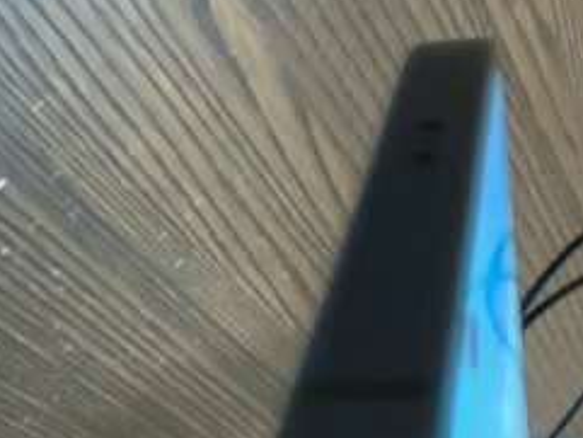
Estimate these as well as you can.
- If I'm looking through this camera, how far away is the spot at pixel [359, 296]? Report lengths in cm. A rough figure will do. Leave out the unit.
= 7
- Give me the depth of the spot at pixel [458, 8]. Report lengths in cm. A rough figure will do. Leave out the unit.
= 30
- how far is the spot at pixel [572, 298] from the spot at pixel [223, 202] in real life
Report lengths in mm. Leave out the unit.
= 291
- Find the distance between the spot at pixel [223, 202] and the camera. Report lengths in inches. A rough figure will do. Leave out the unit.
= 11
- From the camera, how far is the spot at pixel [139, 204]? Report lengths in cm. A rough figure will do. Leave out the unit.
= 25
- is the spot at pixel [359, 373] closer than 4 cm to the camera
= No
